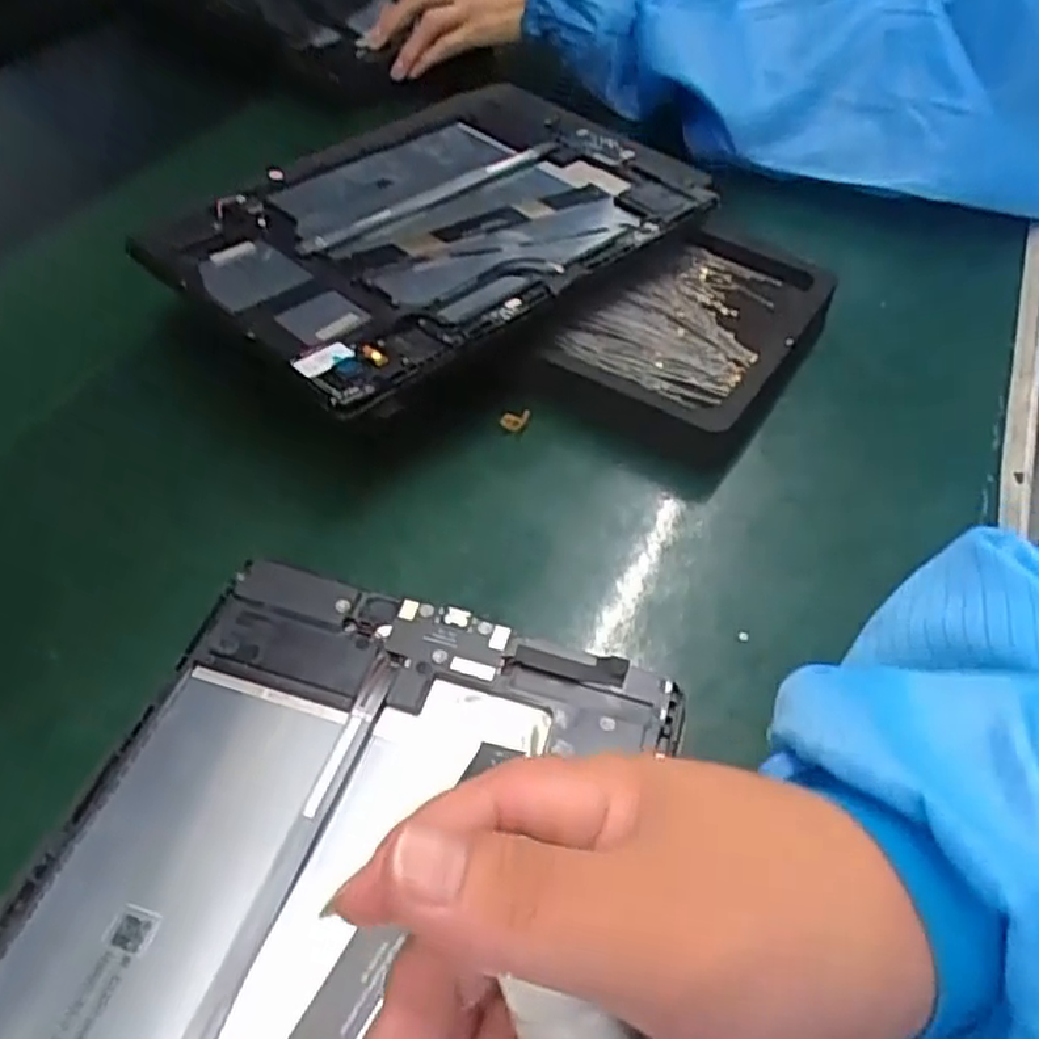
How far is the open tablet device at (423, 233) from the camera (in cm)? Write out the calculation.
Endpoints: (130, 251), (716, 196)
True size ~ 27.5 cm
Size in the image = sqrt((716 - 130)**2 + (251 - 196)**2) = 589 px
Focal length ~ 920 px
Distance = focal length * true size / size in the image = 920 * 27.5 / 589 = 43.0 cm
